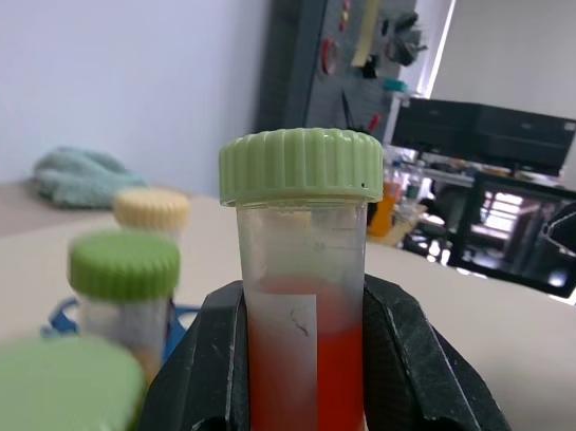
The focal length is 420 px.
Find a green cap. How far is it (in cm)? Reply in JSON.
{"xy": [298, 163], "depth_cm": 7.2}
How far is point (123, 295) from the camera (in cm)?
12.3
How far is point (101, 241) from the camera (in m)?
0.134
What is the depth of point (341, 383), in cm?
7.8
